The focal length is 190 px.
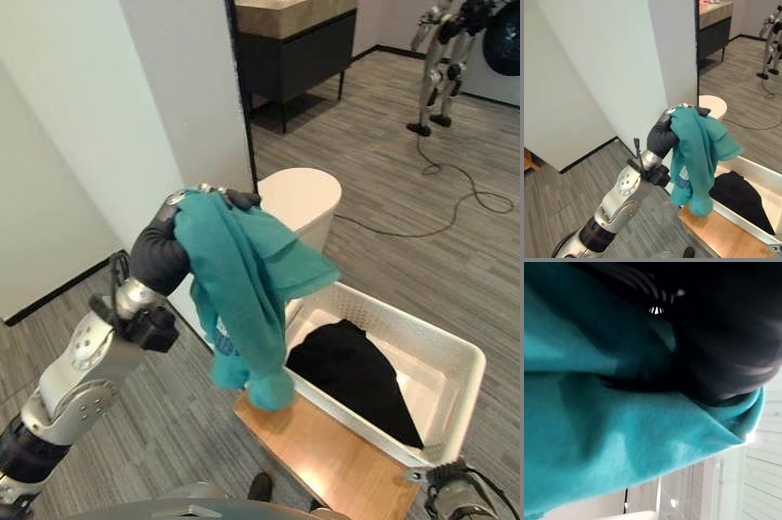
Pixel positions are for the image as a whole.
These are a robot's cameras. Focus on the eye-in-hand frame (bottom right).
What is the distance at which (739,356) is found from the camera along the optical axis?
81 mm

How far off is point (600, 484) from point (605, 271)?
0.332 feet

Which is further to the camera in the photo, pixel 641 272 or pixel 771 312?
pixel 641 272

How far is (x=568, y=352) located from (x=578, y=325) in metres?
0.01

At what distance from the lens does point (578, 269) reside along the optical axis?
9.1 centimetres

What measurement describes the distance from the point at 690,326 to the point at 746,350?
0.088 ft

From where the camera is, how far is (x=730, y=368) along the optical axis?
0.08 meters

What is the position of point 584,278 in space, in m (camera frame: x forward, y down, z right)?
(0.088, -0.049, -0.029)

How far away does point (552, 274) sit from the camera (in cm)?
8.4

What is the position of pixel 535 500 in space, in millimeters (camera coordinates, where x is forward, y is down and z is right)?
(80, 47, -50)

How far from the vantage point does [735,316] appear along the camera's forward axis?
73 millimetres

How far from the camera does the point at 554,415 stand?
0.266ft

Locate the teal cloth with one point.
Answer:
(564, 401)

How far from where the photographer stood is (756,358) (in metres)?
0.08

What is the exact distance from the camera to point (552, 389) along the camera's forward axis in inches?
3.29

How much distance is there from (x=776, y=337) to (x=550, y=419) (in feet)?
0.32
